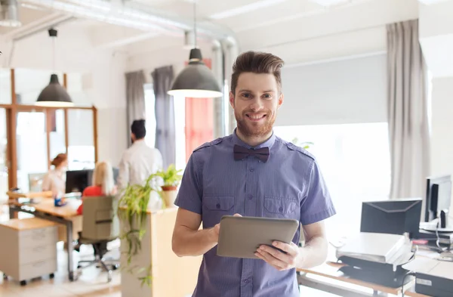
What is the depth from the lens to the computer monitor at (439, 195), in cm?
312.3
